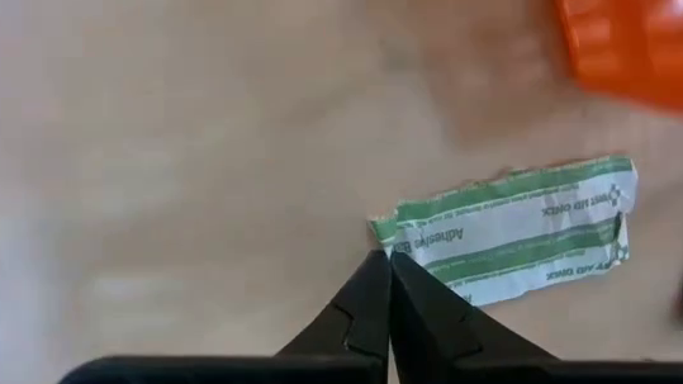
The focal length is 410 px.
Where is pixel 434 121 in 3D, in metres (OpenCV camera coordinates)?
(0.038, -0.029, 0.171)

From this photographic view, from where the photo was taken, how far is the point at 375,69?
0.163m

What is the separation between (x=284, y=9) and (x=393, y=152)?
6.9 centimetres

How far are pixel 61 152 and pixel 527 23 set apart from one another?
18.7 centimetres

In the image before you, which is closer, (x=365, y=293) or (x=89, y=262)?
(x=365, y=293)

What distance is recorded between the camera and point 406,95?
16.7 centimetres

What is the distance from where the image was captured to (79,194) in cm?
15.5

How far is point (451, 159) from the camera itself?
0.175 metres

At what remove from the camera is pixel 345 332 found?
0.211ft

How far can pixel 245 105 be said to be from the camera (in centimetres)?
15.8

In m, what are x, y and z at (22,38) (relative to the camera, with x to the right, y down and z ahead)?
(-0.109, -0.052, 0.143)

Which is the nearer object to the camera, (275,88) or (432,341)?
(432,341)

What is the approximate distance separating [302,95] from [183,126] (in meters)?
0.046

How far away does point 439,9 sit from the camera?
0.533 feet

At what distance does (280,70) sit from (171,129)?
0.153ft

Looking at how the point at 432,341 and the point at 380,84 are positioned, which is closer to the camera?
the point at 432,341

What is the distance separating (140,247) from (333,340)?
0.415 ft

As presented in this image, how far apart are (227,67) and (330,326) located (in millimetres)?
118

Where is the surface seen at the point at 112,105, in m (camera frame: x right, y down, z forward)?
(-0.083, -0.031, 0.151)

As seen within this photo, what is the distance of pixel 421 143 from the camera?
0.564 ft

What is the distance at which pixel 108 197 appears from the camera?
0.513 ft
